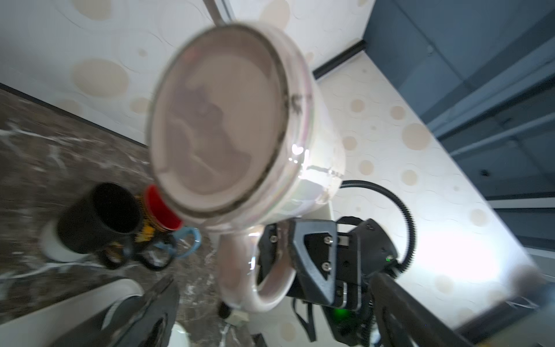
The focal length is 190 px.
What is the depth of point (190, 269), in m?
0.529
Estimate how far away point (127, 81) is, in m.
0.491
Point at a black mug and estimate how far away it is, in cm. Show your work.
Position in the image: (87, 221)
Edges: (91, 253), (92, 188)
Size in pixels = sqrt((92 - 91)**2 + (253 - 188)**2) = 65 px
Actual size ~ 10.0 cm
Distance = focal length * actual size / size in pixels = 190 * 10.0 / 65 = 29.2 cm
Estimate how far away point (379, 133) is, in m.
0.785
